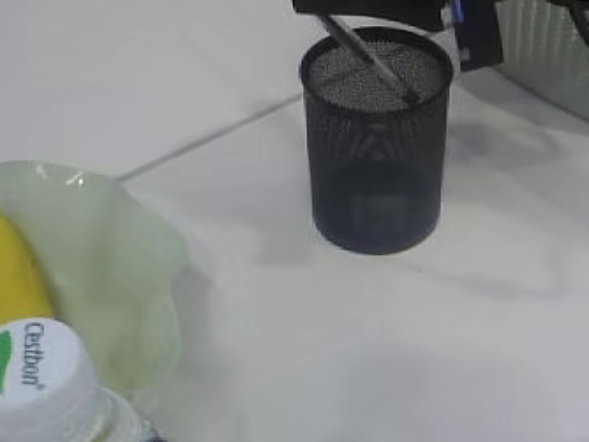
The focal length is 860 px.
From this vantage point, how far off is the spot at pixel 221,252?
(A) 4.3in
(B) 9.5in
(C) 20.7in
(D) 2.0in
C
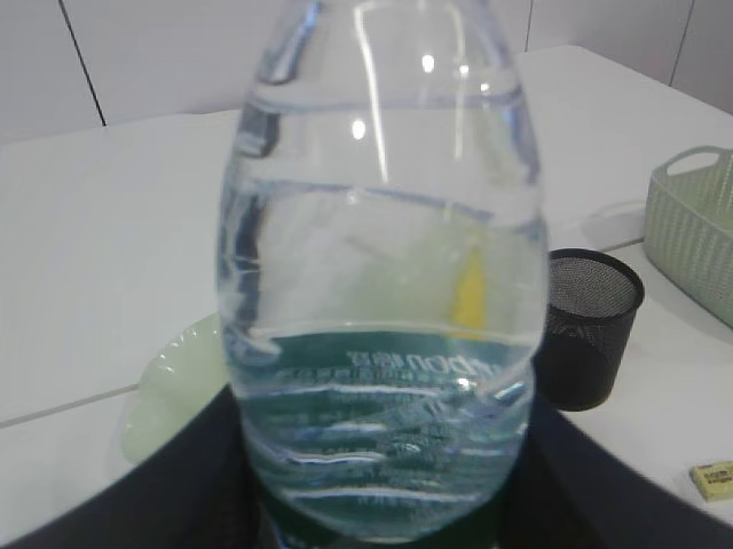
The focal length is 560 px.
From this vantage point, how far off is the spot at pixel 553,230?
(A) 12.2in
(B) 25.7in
B
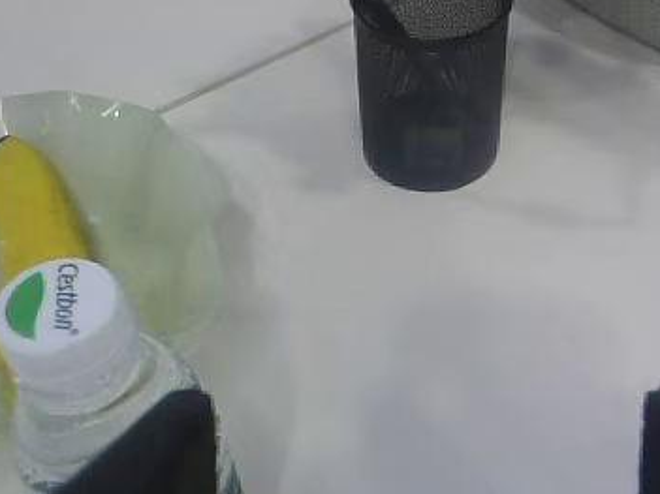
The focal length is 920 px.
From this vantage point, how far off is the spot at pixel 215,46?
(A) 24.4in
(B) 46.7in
A
